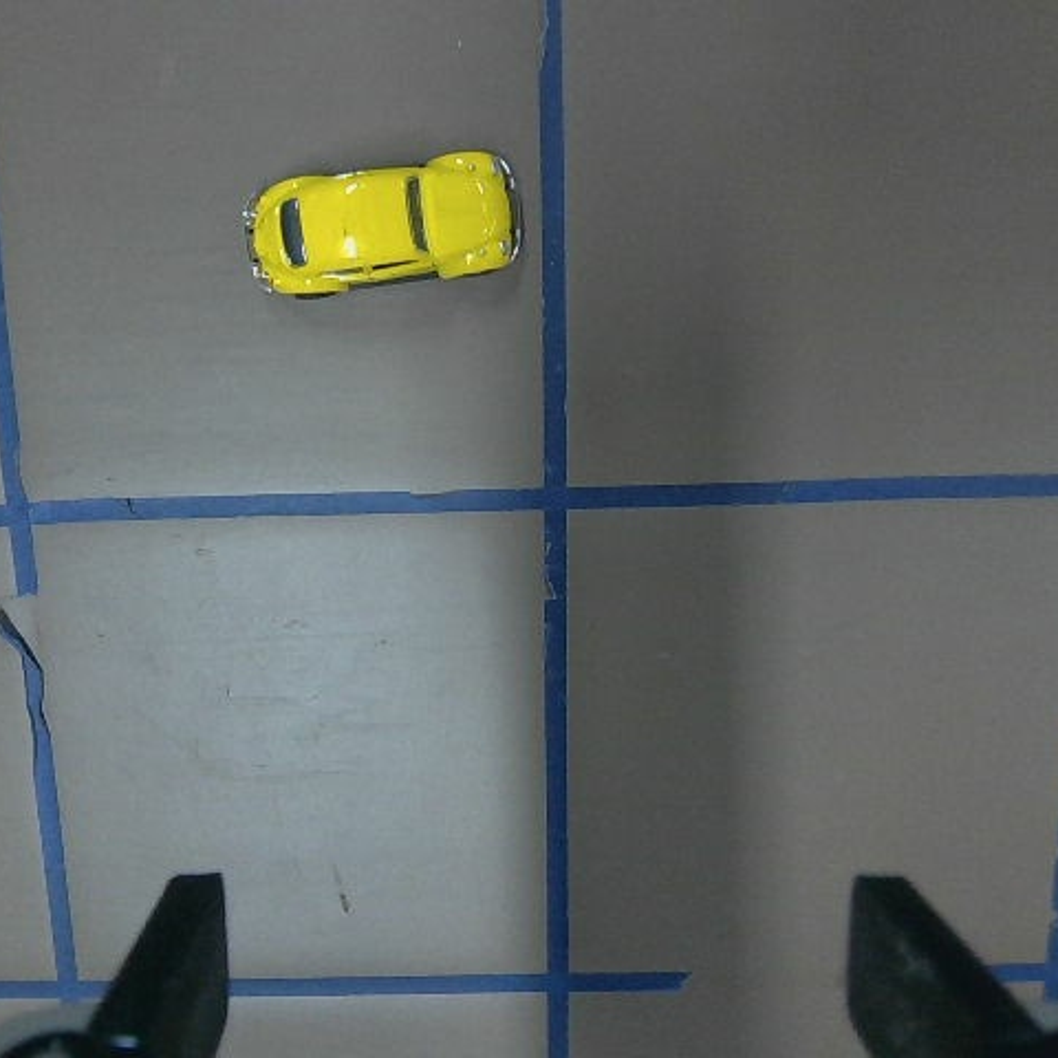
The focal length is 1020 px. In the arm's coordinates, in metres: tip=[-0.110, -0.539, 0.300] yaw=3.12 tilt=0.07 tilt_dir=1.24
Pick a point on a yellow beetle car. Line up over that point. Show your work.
Yellow beetle car: pixel (441, 219)
Where the gripper would land: (494, 541)
Offset right in the picture ≈ -0.022 m
Offset up in the picture ≈ 0.137 m
Picture right, in the arm's axes = (cos(yaw), sin(yaw)) = (cos(3.12), sin(3.12)) = (-1.000, 0.022)
Picture up, in the arm's axes = (-sin(yaw), cos(yaw)) = (-0.022, -1.000)
Move = offset right × picture right + offset up × picture up = -0.022 × (-1.000, 0.022) + 0.137 × (-0.022, -1.000) = (0.019, -0.137) m
Target = tip + move = (-0.110, -0.539) + (0.019, -0.137) = (-0.091, -0.676) m
Distance to move = √(0.019² + (-0.137)²) = 0.138 m
Lined up before the move (within 0.02 m)? 0.138 ≥ 0.02, so no
